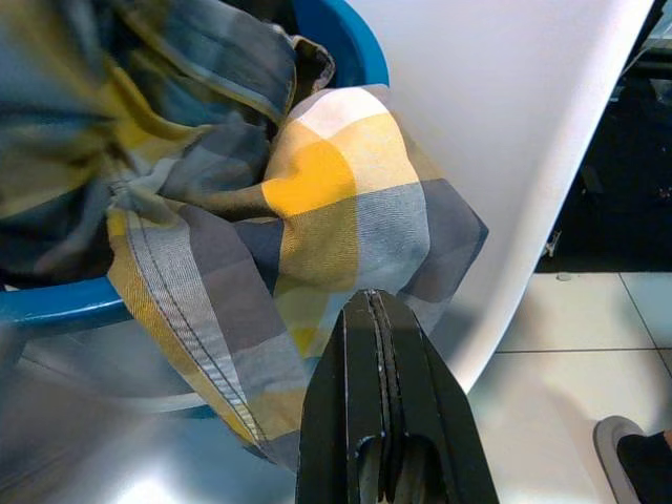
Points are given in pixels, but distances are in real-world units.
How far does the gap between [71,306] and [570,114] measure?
0.259m

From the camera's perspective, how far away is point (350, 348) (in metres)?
0.083

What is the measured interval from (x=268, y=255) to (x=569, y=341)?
0.968 metres

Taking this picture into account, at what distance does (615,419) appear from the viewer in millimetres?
800

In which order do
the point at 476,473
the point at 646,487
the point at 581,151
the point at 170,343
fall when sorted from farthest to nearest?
the point at 646,487 > the point at 581,151 > the point at 170,343 > the point at 476,473

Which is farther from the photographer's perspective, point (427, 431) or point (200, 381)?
point (200, 381)

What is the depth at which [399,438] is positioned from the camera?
6.9 cm

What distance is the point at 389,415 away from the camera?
0.071 metres

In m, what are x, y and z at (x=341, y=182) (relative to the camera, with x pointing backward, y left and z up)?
(-0.164, -0.002, 0.025)

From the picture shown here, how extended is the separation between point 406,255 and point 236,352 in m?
0.077

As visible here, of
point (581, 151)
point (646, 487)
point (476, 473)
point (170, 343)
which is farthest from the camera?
point (646, 487)

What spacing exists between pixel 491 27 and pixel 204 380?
0.264m

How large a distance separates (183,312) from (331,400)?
80 millimetres

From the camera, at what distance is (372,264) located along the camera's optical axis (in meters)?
0.171

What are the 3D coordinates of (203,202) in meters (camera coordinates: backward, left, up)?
(-0.183, 0.057, 0.019)

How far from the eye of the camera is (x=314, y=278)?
0.165 metres

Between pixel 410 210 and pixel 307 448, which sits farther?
pixel 410 210

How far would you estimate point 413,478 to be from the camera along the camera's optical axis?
71mm

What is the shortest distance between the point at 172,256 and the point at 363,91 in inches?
4.53

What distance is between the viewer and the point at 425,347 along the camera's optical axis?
0.086 m

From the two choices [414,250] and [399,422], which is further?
[414,250]

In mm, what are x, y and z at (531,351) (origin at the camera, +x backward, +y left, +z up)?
(-913, -420, -222)

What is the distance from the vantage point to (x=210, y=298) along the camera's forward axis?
0.471ft
